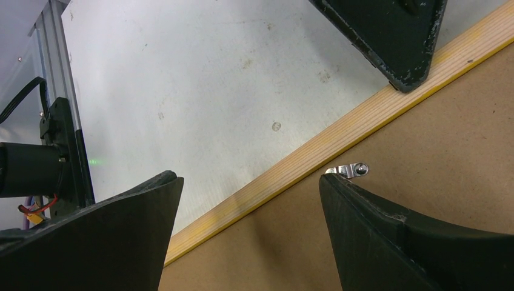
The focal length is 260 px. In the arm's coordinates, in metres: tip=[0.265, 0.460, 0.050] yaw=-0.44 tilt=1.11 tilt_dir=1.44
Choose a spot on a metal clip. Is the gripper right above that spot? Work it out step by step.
Metal clip: at (350, 171)
Going straight down, the gripper lands at: (272, 178)
Offset right in the image ≈ 0.048 m
Offset up in the image ≈ 0.004 m
Image right, in the arm's axes = (cos(yaw), sin(yaw)) = (cos(-0.44), sin(-0.44)) = (0.905, -0.426)
Image up, in the arm's axes = (-sin(yaw), cos(yaw)) = (0.426, 0.905)
Move = offset right × image right + offset up × image up = 0.048 × (0.905, -0.426) + 0.004 × (0.426, 0.905) = (0.045, -0.017) m
Target = tip + move = (0.265, 0.460) + (0.045, -0.017) = (0.310, 0.443) m
Length of the move = √(0.045² + (-0.017)²) = 0.048 m
Lined up (within 0.02 m)? 0.048 ≥ 0.02, so no
